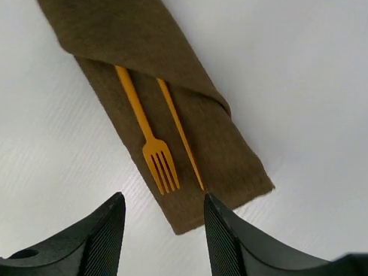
(1) Is the case at pixel x=227, y=160 left or right of the robot hand? Use a full sentence.
Solution: With the gripper as reference, the case at pixel x=227, y=160 sits to the right.
(2) Which way is the fork at pixel x=151, y=138, left or right of the gripper jaws? Use a full sentence.
Solution: The side of the gripper that the fork at pixel x=151, y=138 is on is the left.
(3) how far ahead along the gripper direction is the case at pixel x=227, y=160
[cm] Use a full sentence.
Solution: The forward distance from the fingertips along the tool axis to the case at pixel x=227, y=160 is 7.5 cm.
(4) Along the line the hand is pointing, how far ahead of the fingertips does the fork at pixel x=151, y=138 lie in cm? Use a full sentence.
Solution: The fingertips would draw even with the fork at pixel x=151, y=138 after a forward move of 9.3 cm.
